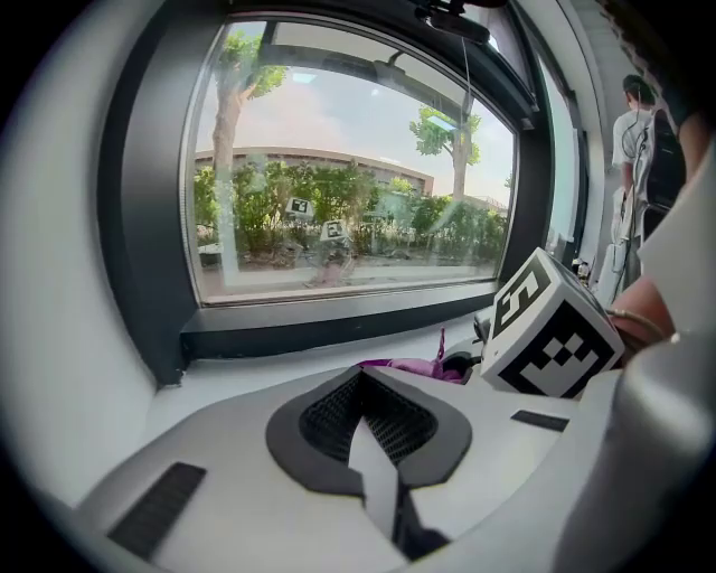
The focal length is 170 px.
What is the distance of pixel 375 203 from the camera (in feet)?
0.990

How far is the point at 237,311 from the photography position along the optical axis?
0.773 feet

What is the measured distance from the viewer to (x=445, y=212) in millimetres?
367

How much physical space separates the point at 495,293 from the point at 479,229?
7.68 inches

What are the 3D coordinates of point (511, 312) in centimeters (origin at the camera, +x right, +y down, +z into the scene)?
(9.0, 1.7, 8.0)

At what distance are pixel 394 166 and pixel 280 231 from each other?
246mm

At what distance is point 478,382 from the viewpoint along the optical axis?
0.335 ft

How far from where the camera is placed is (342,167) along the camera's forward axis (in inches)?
10.11

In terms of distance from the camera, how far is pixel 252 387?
0.173 m

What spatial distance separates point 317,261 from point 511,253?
25.36 inches

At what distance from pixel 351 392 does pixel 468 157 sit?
0.546m

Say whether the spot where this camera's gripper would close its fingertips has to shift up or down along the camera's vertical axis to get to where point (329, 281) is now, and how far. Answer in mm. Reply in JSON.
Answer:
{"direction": "up", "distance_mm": 60}

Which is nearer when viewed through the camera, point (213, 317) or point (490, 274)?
point (213, 317)

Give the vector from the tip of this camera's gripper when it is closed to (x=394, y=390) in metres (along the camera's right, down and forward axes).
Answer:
(0.009, -0.002, -0.036)

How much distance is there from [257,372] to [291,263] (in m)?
0.184

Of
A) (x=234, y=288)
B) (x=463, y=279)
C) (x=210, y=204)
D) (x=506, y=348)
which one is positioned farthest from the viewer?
(x=463, y=279)

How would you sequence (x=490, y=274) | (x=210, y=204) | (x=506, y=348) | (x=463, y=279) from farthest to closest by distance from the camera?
(x=490, y=274) → (x=463, y=279) → (x=210, y=204) → (x=506, y=348)

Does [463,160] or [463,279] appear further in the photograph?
[463,279]

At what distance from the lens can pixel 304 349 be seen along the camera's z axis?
0.246 m

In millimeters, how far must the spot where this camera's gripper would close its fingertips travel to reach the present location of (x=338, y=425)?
46

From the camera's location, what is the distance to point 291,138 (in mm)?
209

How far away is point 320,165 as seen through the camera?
0.798 ft

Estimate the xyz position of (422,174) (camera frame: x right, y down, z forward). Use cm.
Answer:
(13.3, -23.7, 31.0)

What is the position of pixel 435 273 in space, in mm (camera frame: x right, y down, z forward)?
(200, -30, 422)

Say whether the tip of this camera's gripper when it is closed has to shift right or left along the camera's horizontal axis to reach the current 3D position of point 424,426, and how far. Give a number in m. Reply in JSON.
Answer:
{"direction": "right", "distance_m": 0.019}

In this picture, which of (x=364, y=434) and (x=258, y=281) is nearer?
(x=364, y=434)

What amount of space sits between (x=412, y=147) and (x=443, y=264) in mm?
293
